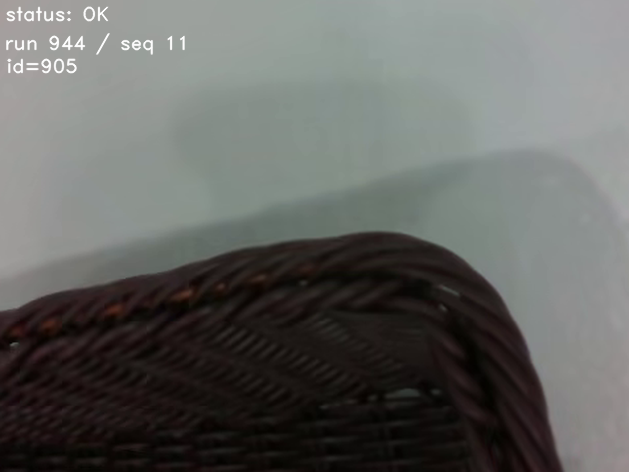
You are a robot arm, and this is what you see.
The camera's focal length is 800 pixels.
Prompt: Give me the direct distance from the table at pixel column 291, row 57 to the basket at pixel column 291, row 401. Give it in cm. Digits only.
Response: 14

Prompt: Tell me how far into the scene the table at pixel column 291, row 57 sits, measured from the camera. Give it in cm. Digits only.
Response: 32

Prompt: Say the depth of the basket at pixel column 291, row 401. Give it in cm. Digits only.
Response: 28

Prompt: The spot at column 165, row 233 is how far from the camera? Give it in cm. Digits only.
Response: 34

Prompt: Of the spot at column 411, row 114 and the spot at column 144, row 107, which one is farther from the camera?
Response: spot at column 144, row 107

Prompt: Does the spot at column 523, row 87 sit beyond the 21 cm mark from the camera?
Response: yes

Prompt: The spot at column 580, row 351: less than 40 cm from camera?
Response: yes

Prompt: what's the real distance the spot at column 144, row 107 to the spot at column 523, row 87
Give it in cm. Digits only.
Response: 17

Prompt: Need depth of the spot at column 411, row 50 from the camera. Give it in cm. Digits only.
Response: 30

